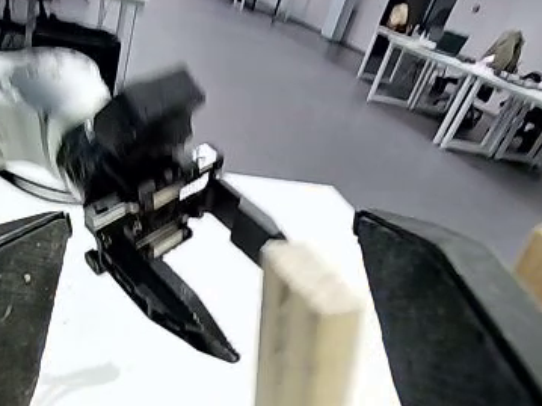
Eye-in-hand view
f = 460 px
**Question:** Which lies at a shorter distance from the camera: point [138, 361] or point [157, 227]? Tell me briefly.
**Answer:** Point [157, 227] is closest.

**Question:** Under 1.3 inches from the camera, point [29, 340]?
**Answer:** no

**Question:** I want to know how far point [192, 175] is from the camera. Roughly is fine. Tell me briefly.
**Answer:** Roughly 10 inches.

**Question:** Could you tell me how far apart point [192, 175] and point [27, 337] really are? Roughly is fine. Tell me briefly.
**Answer:** Somewhere around 7 inches.

**Question:** Point [27, 337] vs point [115, 369], which is nearer the lens? Tell me briefly.
**Answer:** Point [27, 337], I think.

**Question:** How far from point [138, 361] is point [157, 227]? Roughly is fine. Tell me briefly.
**Answer:** About 7 inches, straight-line.

**Question:** Find the depth of point [92, 387]. Roughly is fine. Tell me briefly.
**Answer:** 14 inches from the camera.

